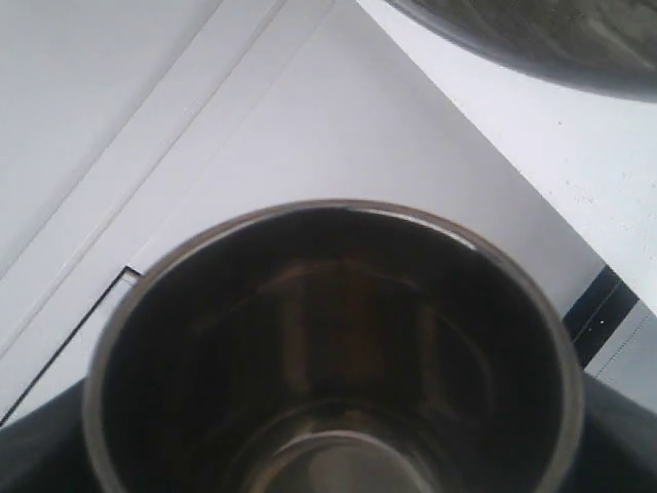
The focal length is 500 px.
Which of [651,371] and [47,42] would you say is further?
[651,371]

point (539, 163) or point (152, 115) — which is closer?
point (539, 163)

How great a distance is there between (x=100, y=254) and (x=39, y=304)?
0.344ft

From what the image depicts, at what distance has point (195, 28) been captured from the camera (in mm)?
703

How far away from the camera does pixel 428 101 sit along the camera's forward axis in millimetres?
828

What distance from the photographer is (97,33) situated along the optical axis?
0.665 m

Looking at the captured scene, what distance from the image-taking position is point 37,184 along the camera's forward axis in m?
0.678

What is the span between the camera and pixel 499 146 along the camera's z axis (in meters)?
0.361

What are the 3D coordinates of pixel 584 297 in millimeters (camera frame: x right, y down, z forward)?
(485, 138, 958)

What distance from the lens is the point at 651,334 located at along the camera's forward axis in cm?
98.5

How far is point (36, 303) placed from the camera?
70.7 cm

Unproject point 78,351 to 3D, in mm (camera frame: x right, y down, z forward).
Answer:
(-360, 186, 741)

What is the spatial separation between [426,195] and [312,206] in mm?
781

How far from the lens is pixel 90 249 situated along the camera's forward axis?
716mm

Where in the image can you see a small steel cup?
(338,349)

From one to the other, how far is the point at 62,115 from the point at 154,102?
117mm

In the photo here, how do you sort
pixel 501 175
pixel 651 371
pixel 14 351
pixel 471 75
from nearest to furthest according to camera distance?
pixel 471 75 → pixel 14 351 → pixel 501 175 → pixel 651 371

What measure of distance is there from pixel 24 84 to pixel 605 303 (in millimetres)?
1003
